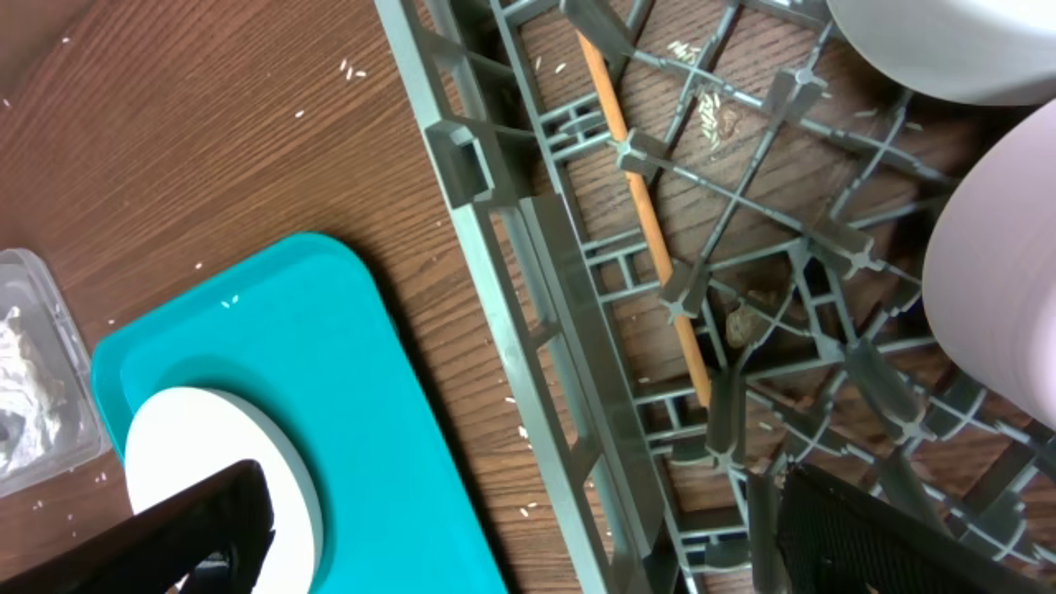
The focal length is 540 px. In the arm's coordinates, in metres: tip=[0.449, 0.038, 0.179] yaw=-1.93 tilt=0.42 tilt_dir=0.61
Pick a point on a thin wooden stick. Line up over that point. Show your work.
Thin wooden stick: pixel (596, 63)
Going straight down, the gripper lands at: (654, 298)
Gap right in the image ≈ -0.026 m
Gap up in the image ≈ 0.107 m
Image right, in the arm's axes = (cos(yaw), sin(yaw)) = (cos(-1.93), sin(-1.93)) = (-0.352, -0.936)
Image up, in the arm's axes = (-sin(yaw), cos(yaw)) = (0.936, -0.352)
Move = gap right * image right + gap up * image up = -0.026 * (-0.352, -0.936) + 0.107 * (0.936, -0.352) = (0.109, -0.013) m
New position = tip + move = (0.449, 0.038) + (0.109, -0.013) = (0.558, 0.025) m
Distance to move = sqrt(0.109^2 + (-0.013)^2) = 0.110 m
Already lined up (within 0.02 m)? 0.110 >= 0.02, so no
